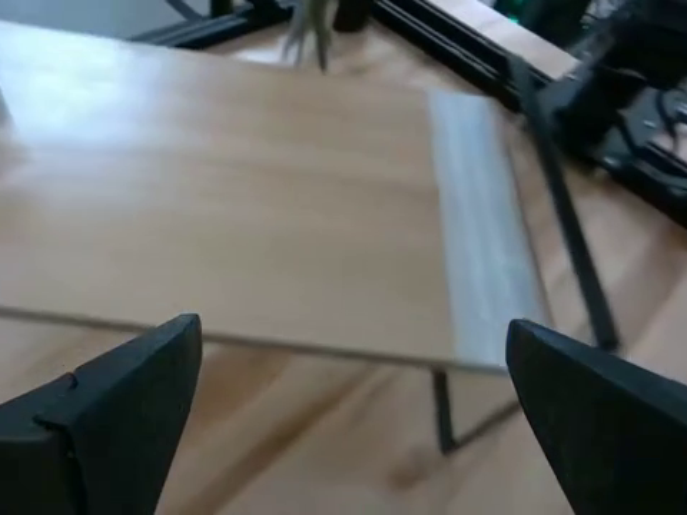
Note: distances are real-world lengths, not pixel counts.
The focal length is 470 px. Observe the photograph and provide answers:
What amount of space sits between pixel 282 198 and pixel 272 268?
0.144 feet

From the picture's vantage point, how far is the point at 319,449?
314mm

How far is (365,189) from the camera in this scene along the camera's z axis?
0.836ft

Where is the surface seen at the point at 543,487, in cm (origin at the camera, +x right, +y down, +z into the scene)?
(13.9, 16.0, 32.6)

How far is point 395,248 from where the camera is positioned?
235mm

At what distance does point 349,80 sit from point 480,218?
0.426 ft

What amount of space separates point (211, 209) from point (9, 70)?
15.7 cm

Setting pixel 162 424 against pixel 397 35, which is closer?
pixel 162 424

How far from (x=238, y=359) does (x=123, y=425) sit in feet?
0.911

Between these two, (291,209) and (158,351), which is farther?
(291,209)

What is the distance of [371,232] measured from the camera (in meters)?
0.238

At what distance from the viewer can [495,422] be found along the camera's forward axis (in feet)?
1.123

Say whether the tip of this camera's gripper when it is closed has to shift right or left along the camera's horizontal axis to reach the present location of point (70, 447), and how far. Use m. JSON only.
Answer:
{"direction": "left", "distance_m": 0.039}

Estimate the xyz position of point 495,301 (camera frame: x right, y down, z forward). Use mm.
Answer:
(73, 21, 227)

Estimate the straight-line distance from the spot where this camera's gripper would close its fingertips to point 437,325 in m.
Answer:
0.111

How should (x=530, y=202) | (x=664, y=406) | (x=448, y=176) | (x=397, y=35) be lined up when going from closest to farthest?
(x=664, y=406) < (x=448, y=176) < (x=530, y=202) < (x=397, y=35)

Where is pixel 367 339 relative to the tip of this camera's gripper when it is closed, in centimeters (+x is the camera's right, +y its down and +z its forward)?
(0.6, 1.6, 9.3)

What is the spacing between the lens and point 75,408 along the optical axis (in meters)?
0.060

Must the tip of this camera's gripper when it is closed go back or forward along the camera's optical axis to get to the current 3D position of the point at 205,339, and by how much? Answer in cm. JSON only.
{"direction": "forward", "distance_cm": 8.5}

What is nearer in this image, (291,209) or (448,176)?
(291,209)

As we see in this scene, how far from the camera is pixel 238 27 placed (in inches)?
22.14

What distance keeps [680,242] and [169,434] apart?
56.0 centimetres

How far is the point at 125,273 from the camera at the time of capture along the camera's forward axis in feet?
0.653

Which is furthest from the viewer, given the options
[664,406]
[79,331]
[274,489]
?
[79,331]

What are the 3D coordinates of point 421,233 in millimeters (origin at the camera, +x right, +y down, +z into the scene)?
(40, -12, 243)

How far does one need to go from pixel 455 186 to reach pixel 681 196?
14.33 inches

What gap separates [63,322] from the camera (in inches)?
7.37
